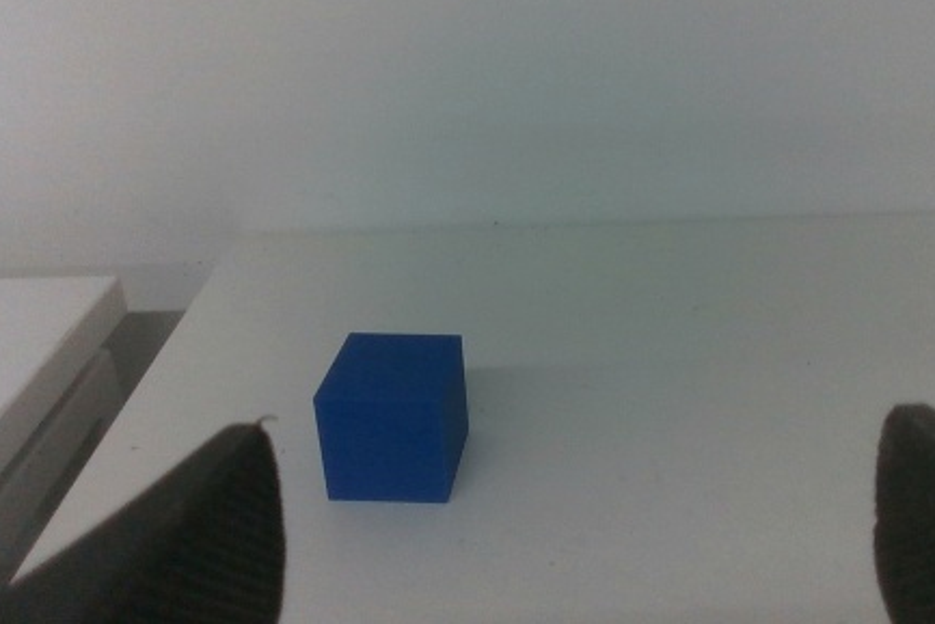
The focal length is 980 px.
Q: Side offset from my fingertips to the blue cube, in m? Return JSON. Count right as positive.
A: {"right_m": -0.065}
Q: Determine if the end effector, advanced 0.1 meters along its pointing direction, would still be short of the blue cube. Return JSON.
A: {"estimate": true}
